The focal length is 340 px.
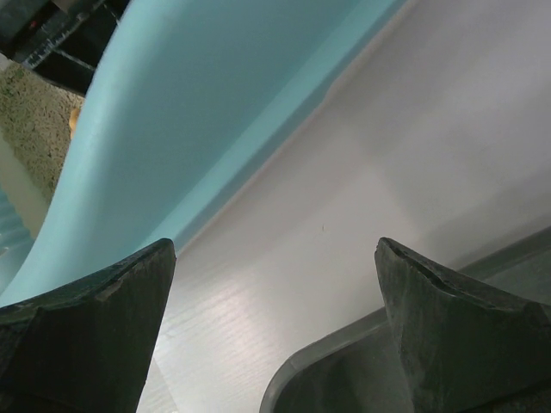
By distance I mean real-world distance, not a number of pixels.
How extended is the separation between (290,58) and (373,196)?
0.117m

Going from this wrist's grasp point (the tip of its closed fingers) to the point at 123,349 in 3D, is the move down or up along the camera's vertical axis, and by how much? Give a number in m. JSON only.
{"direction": "down", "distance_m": 0.026}

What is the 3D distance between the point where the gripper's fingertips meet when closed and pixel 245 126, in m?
0.059

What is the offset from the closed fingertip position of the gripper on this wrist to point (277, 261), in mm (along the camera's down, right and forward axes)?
(24, 1, 105)

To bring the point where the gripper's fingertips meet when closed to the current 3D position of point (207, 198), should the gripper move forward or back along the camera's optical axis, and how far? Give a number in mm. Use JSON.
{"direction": "forward", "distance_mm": 23}

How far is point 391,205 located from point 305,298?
0.091 metres

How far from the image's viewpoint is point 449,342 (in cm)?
8.6

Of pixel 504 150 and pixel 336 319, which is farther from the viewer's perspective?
pixel 336 319

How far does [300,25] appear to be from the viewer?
0.453 feet

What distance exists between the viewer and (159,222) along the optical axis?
0.179m

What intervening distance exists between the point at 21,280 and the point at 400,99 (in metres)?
0.251

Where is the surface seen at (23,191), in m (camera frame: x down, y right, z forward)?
(-0.016, -0.269, 0.352)

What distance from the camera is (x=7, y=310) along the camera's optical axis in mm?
74

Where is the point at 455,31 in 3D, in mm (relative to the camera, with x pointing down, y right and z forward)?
(-113, 114, 214)

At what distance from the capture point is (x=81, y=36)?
0.182 meters

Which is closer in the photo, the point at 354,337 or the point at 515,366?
the point at 515,366

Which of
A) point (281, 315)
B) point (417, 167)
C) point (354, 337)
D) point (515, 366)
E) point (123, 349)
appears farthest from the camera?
point (281, 315)

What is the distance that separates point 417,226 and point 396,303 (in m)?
0.111

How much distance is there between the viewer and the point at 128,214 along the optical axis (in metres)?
0.162

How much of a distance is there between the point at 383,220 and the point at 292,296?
8.6 centimetres

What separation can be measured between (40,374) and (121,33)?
0.102 m

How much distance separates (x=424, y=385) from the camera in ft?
0.331

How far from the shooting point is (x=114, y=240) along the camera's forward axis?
0.170 m

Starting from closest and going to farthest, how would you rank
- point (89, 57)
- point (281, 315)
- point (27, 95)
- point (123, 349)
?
1. point (123, 349)
2. point (89, 57)
3. point (281, 315)
4. point (27, 95)

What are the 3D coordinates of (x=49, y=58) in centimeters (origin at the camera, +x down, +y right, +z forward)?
(-8.4, -13.0, 18.9)

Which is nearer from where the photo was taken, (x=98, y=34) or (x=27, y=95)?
(x=98, y=34)

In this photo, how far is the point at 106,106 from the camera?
0.121 meters
